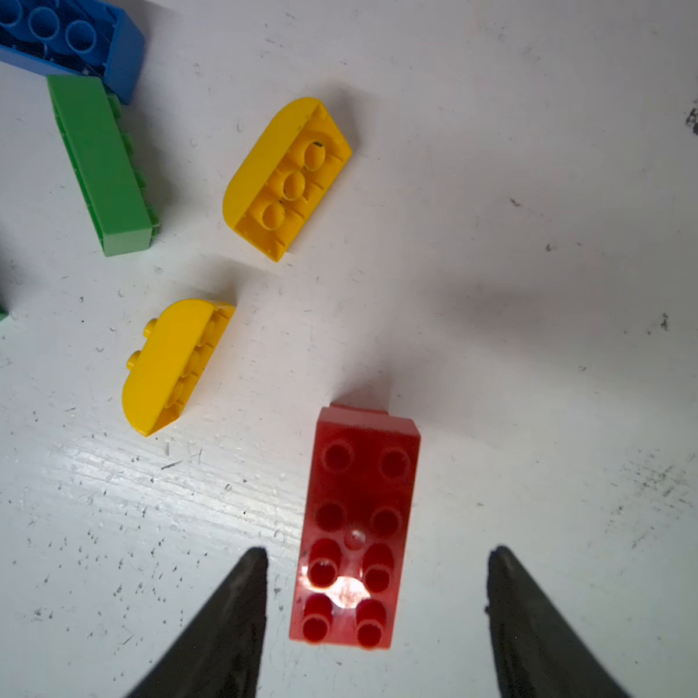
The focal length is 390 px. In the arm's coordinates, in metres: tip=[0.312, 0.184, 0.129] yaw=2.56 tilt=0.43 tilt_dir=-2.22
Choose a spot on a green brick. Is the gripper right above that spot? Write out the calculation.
Green brick: pixel (88, 110)
Where the gripper would land: (379, 523)
Error right in the picture ≈ -0.123 m
Error up in the picture ≈ 0.140 m
Picture right, in the arm's axes = (cos(yaw), sin(yaw)) = (cos(2.56), sin(2.56)) = (-0.836, 0.549)
Picture up, in the arm's axes = (-sin(yaw), cos(yaw)) = (-0.549, -0.836)
Move = error right × picture right + error up × picture up = -0.123 × (-0.836, 0.549) + 0.140 × (-0.549, -0.836) = (0.026, -0.185) m
New position = tip + move = (0.312, 0.184) + (0.026, -0.185) = (0.338, -0.001) m
Distance to move = √(0.026² + (-0.185)²) = 0.187 m
Lined up (within 0.02 m)? 0.187 ≥ 0.02, so no
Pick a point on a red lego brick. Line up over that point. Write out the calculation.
Red lego brick: pixel (367, 444)
Where the gripper would land: (379, 523)
Error right in the picture ≈ -0.003 m
Error up in the picture ≈ 0.022 m
Picture right, in the arm's axes = (cos(yaw), sin(yaw)) = (cos(2.56), sin(2.56)) = (-0.836, 0.549)
Picture up, in the arm's axes = (-sin(yaw), cos(yaw)) = (-0.549, -0.836)
Move = error right × picture right + error up × picture up = -0.003 × (-0.836, 0.549) + 0.022 × (-0.549, -0.836) = (-0.010, -0.020) m
New position = tip + move = (0.312, 0.184) + (-0.010, -0.020) = (0.302, 0.164) m
Distance to move = √((-0.010)² + (-0.020)²) = 0.022 m
Lined up already (within 0.02 m)? 0.022 ≥ 0.02, so no
